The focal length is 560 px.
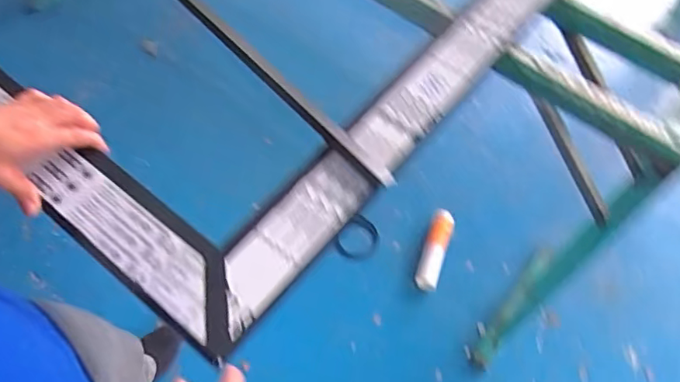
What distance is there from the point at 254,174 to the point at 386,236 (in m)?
0.576

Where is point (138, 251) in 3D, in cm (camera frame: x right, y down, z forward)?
(-22.1, 6.6, 61.8)

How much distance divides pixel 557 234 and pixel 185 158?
1.257 metres

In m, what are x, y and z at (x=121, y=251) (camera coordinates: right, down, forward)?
(-0.238, 0.066, 0.615)

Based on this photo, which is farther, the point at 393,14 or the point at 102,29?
the point at 102,29

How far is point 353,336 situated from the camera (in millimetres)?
1472

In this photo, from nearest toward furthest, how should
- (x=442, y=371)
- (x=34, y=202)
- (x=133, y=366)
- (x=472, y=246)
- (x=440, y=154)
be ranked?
(x=34, y=202)
(x=133, y=366)
(x=442, y=371)
(x=472, y=246)
(x=440, y=154)

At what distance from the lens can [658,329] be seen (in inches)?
58.73

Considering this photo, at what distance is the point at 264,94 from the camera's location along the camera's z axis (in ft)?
6.046

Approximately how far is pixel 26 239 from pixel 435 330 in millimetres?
1119

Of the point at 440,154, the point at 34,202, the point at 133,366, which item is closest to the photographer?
the point at 34,202

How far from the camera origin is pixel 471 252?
5.218ft

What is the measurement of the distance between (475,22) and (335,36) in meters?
0.338

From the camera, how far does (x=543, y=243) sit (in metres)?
1.598

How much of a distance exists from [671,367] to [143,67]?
185.4 cm

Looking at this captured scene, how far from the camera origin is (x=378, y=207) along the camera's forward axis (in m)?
1.622

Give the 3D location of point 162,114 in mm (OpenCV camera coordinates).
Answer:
(-627, -270, 1994)

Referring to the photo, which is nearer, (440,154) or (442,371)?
(442,371)

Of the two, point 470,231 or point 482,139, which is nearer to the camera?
point 470,231

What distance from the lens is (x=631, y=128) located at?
75.7cm

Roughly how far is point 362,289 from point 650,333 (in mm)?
766

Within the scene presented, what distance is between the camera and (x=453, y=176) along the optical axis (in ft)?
5.755

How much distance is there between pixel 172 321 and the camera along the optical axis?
0.585 m
